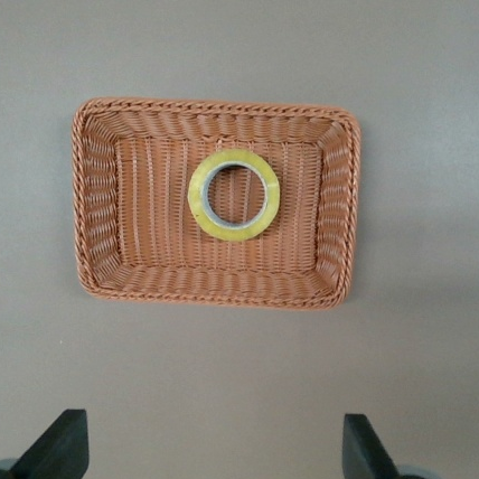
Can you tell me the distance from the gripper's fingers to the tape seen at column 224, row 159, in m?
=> approx 0.415 m
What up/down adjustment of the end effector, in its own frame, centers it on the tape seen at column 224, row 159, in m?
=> up 0.168 m
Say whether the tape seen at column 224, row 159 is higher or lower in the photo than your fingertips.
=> higher
